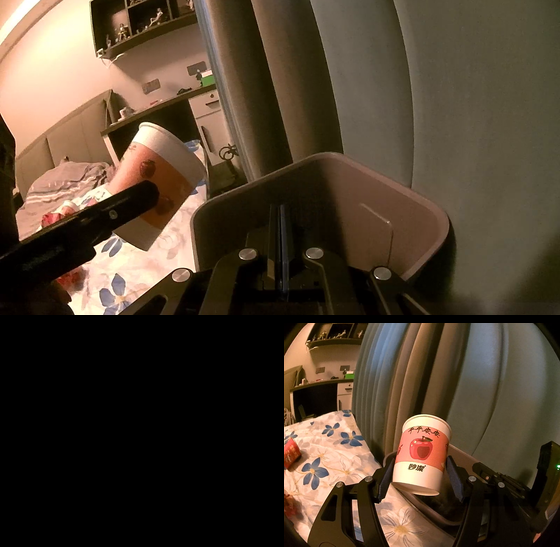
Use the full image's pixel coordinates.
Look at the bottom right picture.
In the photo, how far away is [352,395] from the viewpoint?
102.3 cm

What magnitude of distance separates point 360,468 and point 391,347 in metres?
0.491

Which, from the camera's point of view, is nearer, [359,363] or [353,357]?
[359,363]

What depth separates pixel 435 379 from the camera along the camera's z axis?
0.285 metres

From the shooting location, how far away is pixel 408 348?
0.965 feet

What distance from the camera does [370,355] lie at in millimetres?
544

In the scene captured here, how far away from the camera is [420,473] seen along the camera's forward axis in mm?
88

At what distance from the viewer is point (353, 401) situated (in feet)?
3.177

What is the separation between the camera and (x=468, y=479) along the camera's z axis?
0.072 meters

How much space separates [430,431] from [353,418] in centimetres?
45.9

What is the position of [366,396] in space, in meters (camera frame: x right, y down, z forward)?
(-0.383, -0.258, 0.635)

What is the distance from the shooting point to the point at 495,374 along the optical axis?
202 millimetres

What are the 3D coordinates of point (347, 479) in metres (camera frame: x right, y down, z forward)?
(-0.171, 0.108, 0.183)

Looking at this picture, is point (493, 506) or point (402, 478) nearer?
point (493, 506)

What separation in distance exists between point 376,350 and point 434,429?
2.271ft

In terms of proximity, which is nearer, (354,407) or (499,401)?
(499,401)

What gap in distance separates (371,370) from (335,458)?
0.577 meters

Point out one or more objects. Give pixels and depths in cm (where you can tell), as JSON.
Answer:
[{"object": "paper cup", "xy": [422, 456], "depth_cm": 9.6}, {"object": "curtain", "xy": [456, 375], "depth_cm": 28.1}, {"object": "small red cup", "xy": [291, 453]}, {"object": "bin", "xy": [463, 456], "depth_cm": 32.3}]
